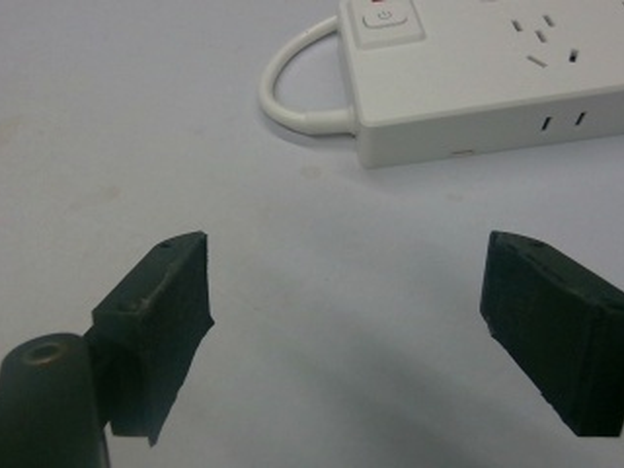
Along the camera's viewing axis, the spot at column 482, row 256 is 15 centimetres out.
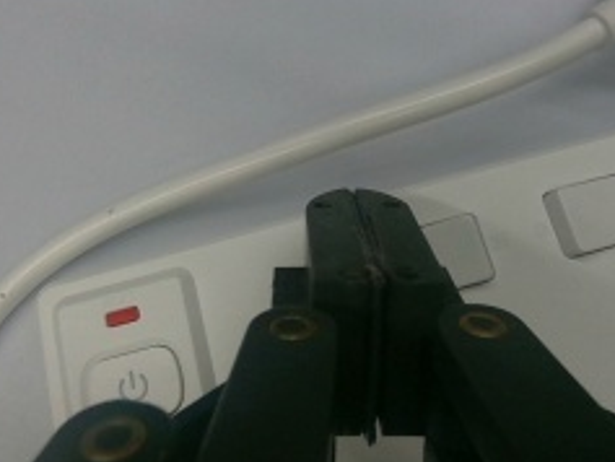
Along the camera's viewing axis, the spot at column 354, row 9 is 15 centimetres out.
